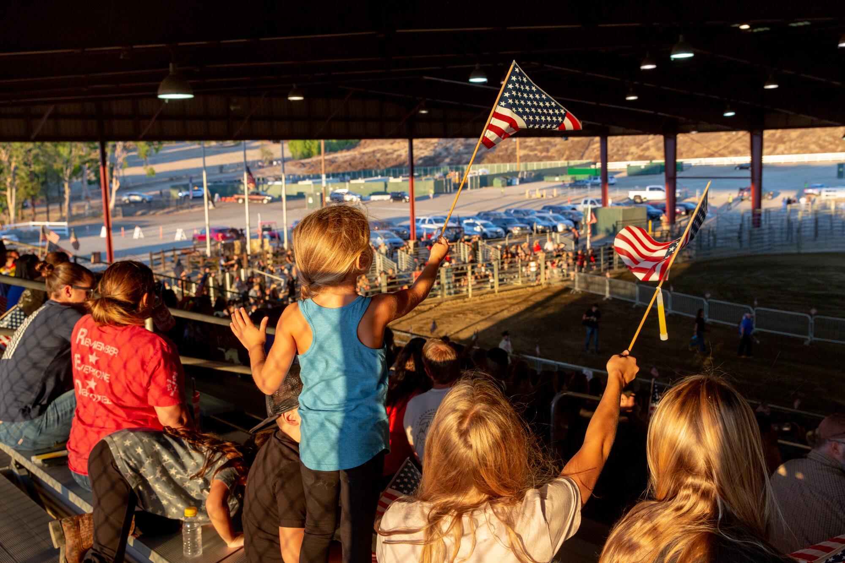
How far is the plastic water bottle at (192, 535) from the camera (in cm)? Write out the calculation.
Edge pixels: (191, 506), (192, 557)
True span ≈ 22.4 cm
Span in pixels = √((192 - 191)² + (557 - 506)²) = 51 px
Focal length ≈ 760 px
Depth = focal length · true span / span in pixels = 760 · 22.4 / 51 = 333.8 cm
